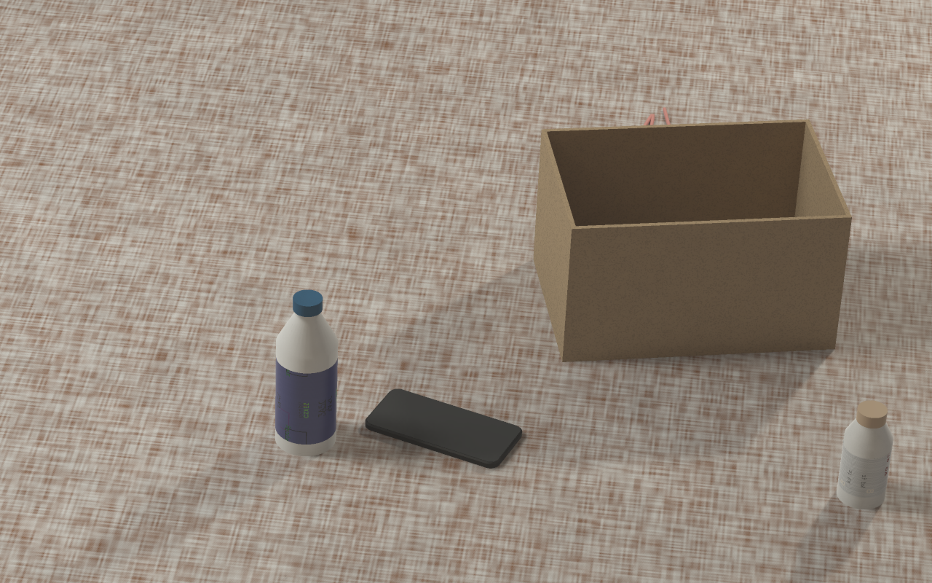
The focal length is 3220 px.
the phone at x=443, y=428 further than 8 m from cam
Answer in JSON.
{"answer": false}
What's the camera's distance to the spot at x=576, y=337? Give it in m. Answer in JSON.
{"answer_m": 3.43}
How far away does the bottle at x=866, y=458 sit from the point where this was shot? Give it in m. Answer in JSON.
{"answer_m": 3.22}
Can you measure the bottle at x=866, y=458 to the phone at x=443, y=428? Give it in m. Answer in JSON.
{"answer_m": 0.44}
In three-dimensional space, how far apart are the spot at x=576, y=337 and the spot at x=439, y=323? Give it in m. Answer in JSON.
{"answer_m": 0.16}
How much distance separates the camera from the spot at x=566, y=155? Give it in m. Answer in JSON.
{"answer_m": 3.54}
